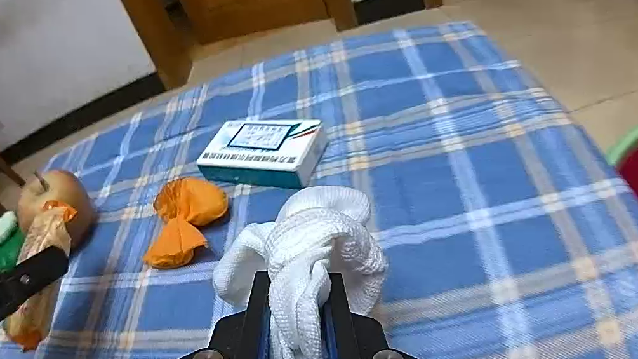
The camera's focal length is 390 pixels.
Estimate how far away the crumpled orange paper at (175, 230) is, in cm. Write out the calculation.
Physical span ≈ 6.7 cm
Endpoints: (155, 266), (204, 180)
Apparent span = √((204 − 155)² + (266 − 180)²) = 99 px
Distance = focal length × physical span / apparent span = 390 × 6.7 / 99 = 26.4 cm
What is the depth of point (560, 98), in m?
1.030
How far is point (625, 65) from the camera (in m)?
1.036
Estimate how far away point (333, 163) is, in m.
0.272
